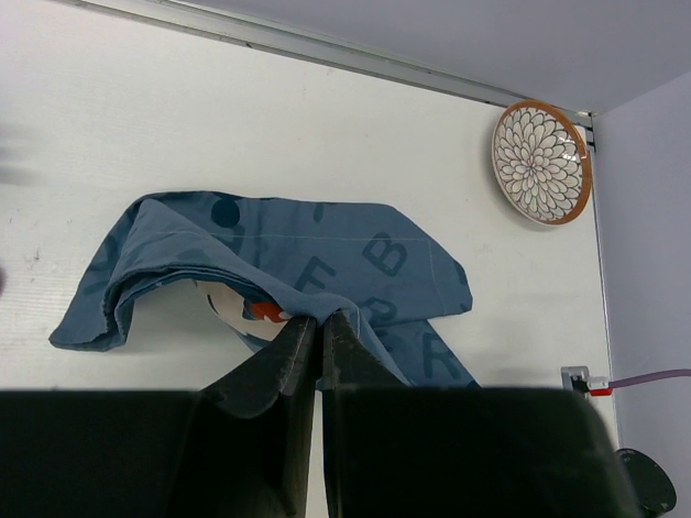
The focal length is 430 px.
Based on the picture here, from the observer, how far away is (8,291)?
1.335ft

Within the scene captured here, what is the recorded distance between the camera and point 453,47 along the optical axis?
61.5 cm

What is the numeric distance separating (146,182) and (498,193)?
0.501 meters

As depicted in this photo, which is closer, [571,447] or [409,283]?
[571,447]

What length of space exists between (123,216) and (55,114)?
129 mm

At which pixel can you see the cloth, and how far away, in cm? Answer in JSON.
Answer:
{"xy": [321, 254], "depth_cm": 53.8}

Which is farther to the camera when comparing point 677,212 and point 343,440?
point 677,212

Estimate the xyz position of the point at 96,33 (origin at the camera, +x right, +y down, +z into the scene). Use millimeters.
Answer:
(-280, -253, 477)

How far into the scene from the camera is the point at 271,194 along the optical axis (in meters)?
0.527

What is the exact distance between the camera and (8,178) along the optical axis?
1.385ft

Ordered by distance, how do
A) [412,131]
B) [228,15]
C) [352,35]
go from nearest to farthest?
1. [228,15]
2. [352,35]
3. [412,131]

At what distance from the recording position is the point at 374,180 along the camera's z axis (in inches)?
23.15

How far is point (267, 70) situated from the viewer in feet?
1.814

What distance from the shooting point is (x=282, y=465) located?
0.058 meters

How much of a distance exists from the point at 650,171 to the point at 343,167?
0.534 meters

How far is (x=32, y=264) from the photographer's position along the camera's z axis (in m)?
0.419

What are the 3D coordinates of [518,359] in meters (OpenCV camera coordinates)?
(0.256, 0.148, 0.634)

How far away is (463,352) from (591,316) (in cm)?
27.1
